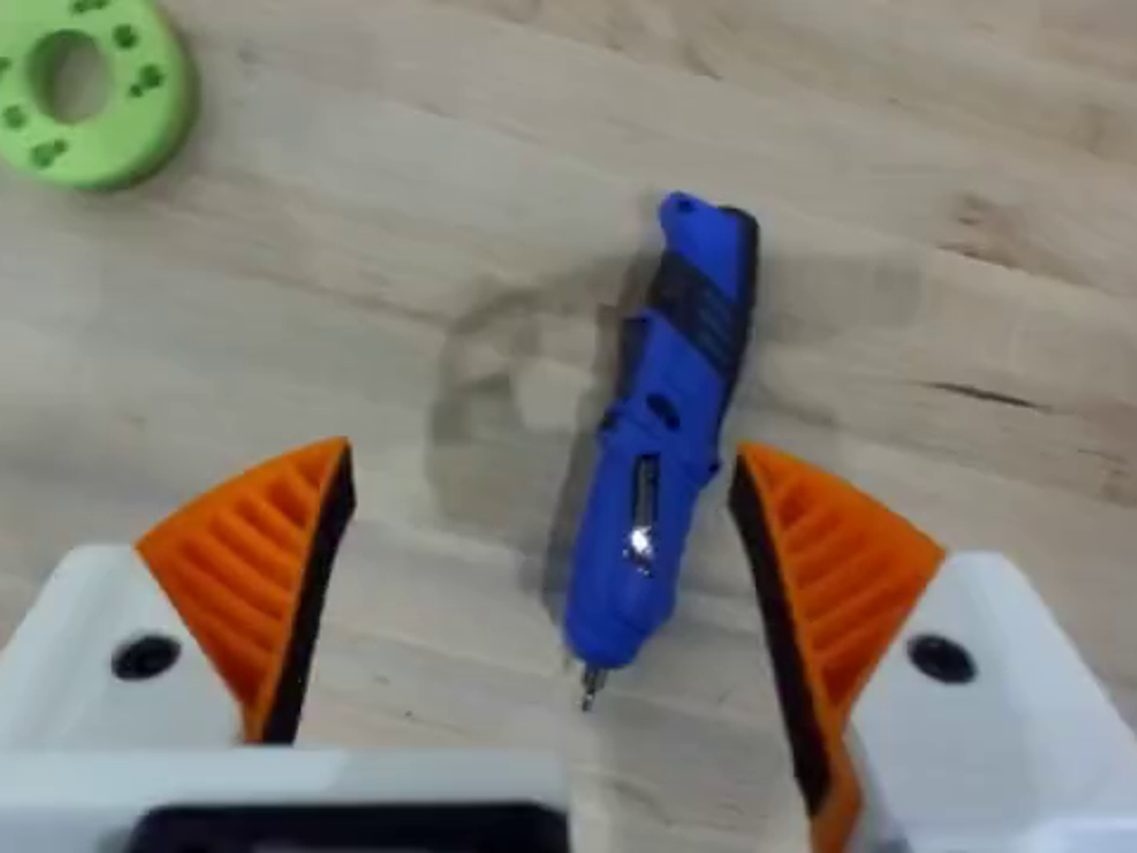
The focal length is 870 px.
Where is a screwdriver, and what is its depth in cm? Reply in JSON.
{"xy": [664, 451], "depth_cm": 35.9}
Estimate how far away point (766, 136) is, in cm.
38.2
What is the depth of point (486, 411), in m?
0.397
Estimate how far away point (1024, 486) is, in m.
0.401
